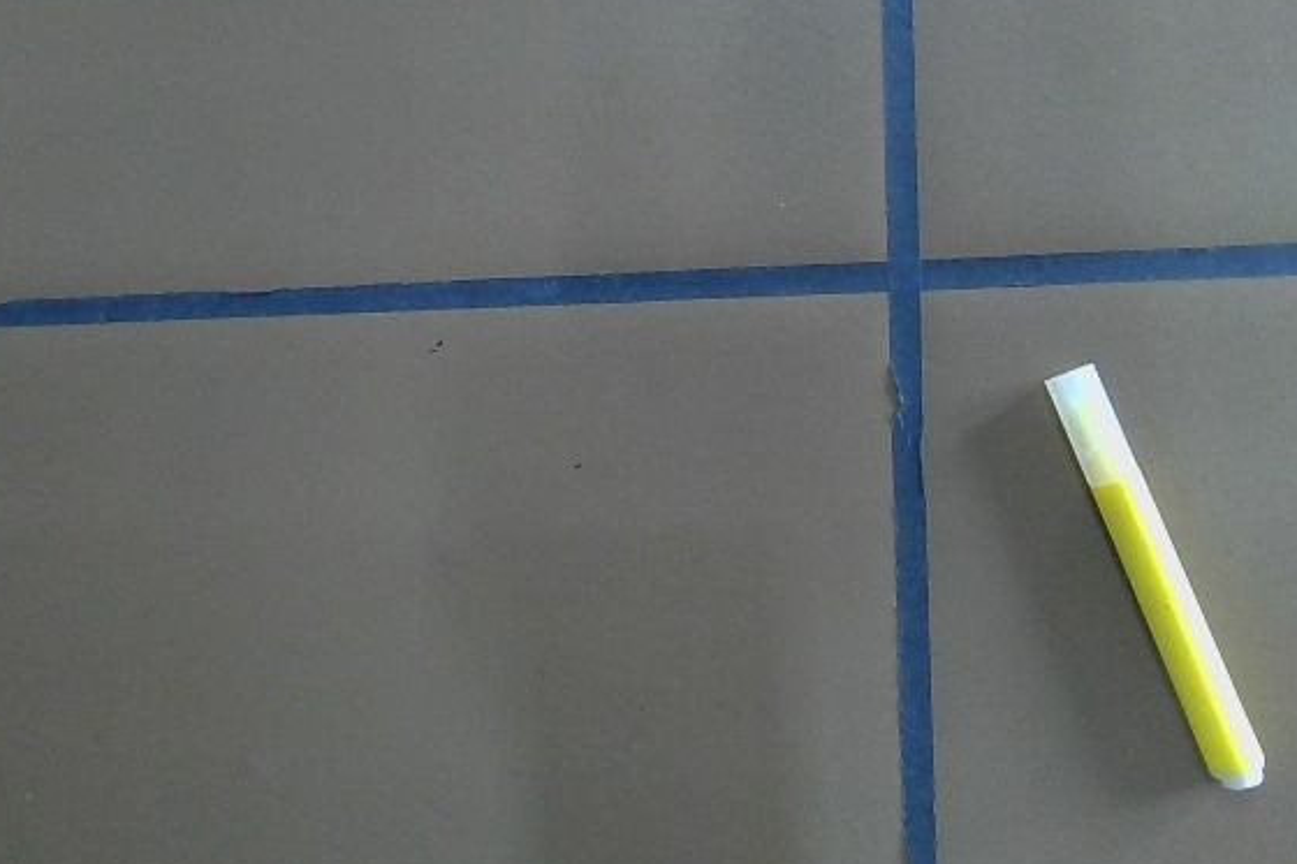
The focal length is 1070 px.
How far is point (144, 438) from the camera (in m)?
0.385
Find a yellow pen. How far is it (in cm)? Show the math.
Pixel: (1094, 429)
Opposite edges: (1068, 373), (1247, 788)
Size in pixels = √((1247 - 1068)² + (788 - 373)²) = 452 px
True size ≈ 13.2 cm
Distance = focal length × true size / size in pixels = 1070 × 13.2 / 452 = 31.2 cm
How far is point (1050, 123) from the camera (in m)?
0.343
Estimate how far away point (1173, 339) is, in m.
0.334
